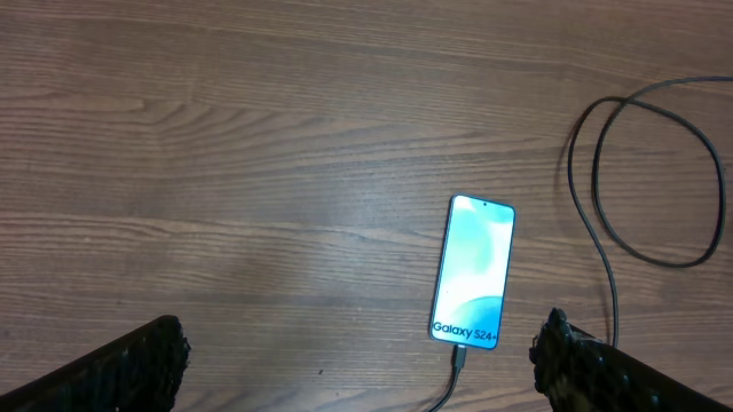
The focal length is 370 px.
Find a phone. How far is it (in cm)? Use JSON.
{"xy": [479, 229], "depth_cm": 40.9}
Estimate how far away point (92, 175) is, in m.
0.365
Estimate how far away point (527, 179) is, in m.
0.436
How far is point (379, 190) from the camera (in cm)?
40.7
